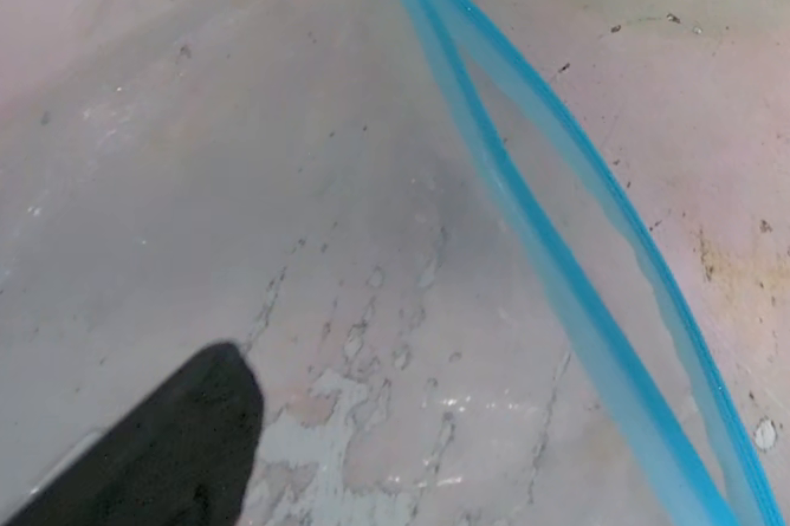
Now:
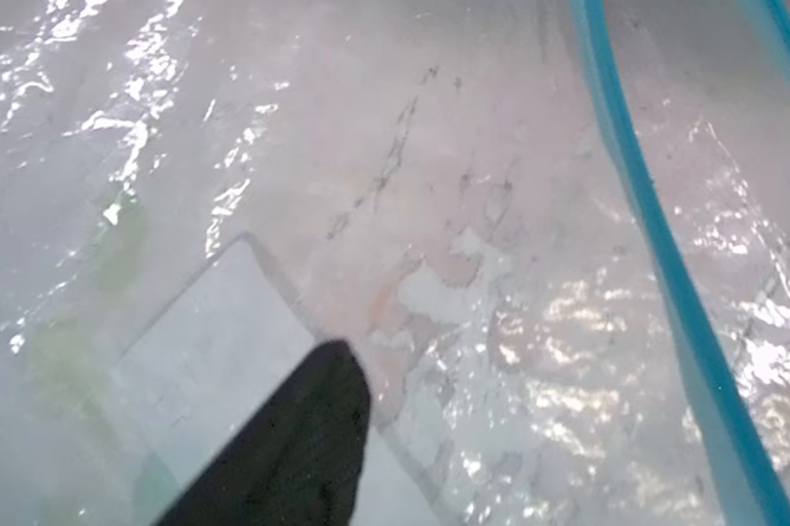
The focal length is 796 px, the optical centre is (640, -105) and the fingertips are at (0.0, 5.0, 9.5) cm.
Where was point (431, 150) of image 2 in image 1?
[297, 306]
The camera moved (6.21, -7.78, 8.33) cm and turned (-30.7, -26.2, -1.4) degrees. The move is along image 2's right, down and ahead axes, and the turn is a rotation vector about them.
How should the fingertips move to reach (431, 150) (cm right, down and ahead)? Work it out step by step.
In image 1: (297, 306)
Lens distortion: small
Corrected for the turn = (297, 306) rotated by (30.7, 26.2, 1.4) degrees = (699, -173)
Disparity in y = -173 - 150 = -323 px
Pixels from centre = -173 - (-105) = -68 px
Depth = (focal length × move down - pixels from centre × move ahead) / disparity = (796 × (-7.78) - (-68) × 8.33) / (-323) = (-6192.88 - (-566.44)) / (-323) = -5626.44 / (-323) = 17.4 cm
Right of the camera ≈ -4.5 cm
Down from the camera ≈ 5.2 cm
From the fingertips = (right, down, depth) - fingertips = (-4.5, 5.2, 17.4) - (0.0, 5.0, 9.5) = (-4.5, 0.2, 7.9) cm
Is that point where the fingertips would close? no
